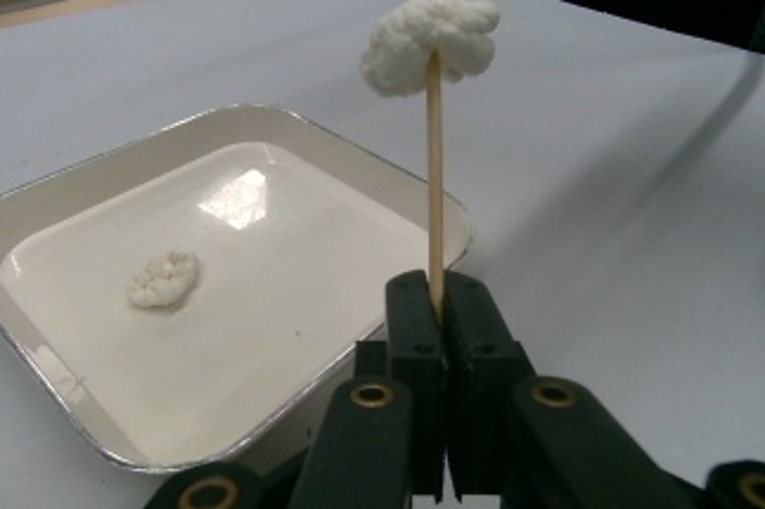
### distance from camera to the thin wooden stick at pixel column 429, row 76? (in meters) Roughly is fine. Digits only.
0.10

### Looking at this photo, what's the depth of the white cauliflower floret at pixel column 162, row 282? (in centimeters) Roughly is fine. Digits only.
18

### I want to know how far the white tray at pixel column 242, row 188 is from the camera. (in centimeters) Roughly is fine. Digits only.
23

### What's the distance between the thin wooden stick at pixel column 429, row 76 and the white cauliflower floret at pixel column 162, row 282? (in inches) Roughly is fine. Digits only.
5

